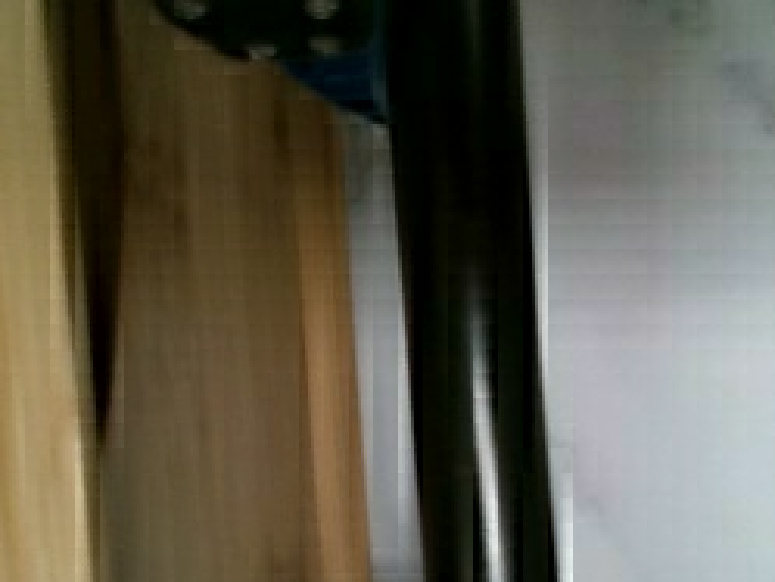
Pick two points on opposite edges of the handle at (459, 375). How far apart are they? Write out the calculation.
Real size ≈ 2.0 cm
Edge pixels: (413, 379), (540, 369)
Apparent size = √((540 - 413)² + (379 - 369)²) = 127 px
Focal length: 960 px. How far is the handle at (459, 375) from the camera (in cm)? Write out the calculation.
Depth = focal length · real size / apparent size = 960 · 2.0 / 127 = 15.1 cm
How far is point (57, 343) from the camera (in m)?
0.111
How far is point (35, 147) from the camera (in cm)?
10.9
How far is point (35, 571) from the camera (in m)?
0.112
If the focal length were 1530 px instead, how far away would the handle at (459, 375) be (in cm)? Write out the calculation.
Depth = focal length · real size / apparent size = 1530 · 2.0 / 127 = 24.1 cm
